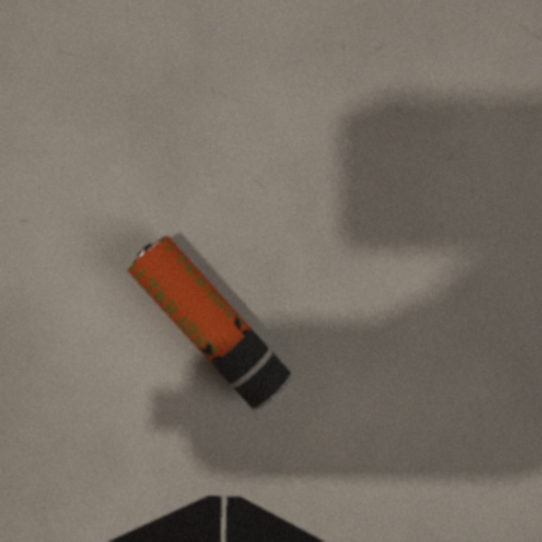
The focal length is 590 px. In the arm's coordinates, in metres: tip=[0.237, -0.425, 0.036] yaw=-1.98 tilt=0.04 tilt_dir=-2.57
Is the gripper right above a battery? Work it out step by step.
Battery: at (210, 322)
Where the gripper would land: (220, 465)
Error right in the image ≈ -0.005 m
Error up in the image ≈ 0.041 m
Image right, in the arm's axes = (cos(yaw), sin(yaw)) = (cos(-1.98), sin(-1.98)) = (-0.398, -0.917)
Image up, in the arm's axes = (-sin(yaw), cos(yaw)) = (0.917, -0.398)
Move = error right × image right + error up × image up = -0.005 × (-0.398, -0.917) + 0.041 × (0.917, -0.398) = (0.040, -0.012) m
Goal = tip + move = (0.237, -0.425) + (0.040, -0.012) = (0.277, -0.437) m
Distance to move = √(0.040² + (-0.012)²) = 0.042 m
Lined up (within 0.02 m)? 0.042 ≥ 0.02, so no
